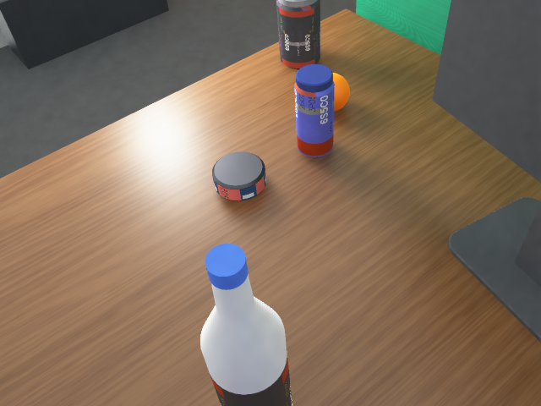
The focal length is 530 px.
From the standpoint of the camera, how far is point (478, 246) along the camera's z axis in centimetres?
73.4

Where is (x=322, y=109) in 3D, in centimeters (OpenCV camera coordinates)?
(8.0, -14.4, 81.4)

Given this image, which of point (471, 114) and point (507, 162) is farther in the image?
point (507, 162)

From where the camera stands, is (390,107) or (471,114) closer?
(471,114)

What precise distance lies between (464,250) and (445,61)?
10.20 inches

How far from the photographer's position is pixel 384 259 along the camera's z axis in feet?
2.44

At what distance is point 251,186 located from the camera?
2.677 feet

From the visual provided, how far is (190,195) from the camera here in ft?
2.80

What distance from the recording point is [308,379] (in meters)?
0.63

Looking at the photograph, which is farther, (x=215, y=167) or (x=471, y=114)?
(x=215, y=167)

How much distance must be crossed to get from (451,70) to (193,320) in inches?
18.84

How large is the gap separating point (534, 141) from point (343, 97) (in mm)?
373

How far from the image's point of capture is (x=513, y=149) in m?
0.67

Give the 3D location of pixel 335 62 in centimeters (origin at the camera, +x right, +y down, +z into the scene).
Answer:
(13.2, -28.7, 107.9)

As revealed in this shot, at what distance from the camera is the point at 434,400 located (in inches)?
23.86

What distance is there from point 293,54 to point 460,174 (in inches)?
16.06

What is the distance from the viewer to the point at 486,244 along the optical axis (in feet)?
2.41
